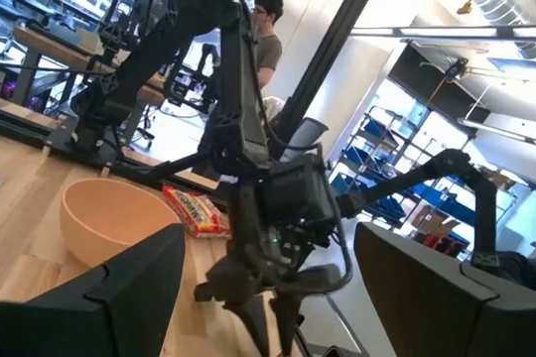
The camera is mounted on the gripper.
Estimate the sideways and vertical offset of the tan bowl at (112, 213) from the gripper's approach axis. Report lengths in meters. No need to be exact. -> Move 0.20 m to the left and 0.14 m down.
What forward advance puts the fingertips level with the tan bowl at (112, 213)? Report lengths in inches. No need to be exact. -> Approximately 12 in.
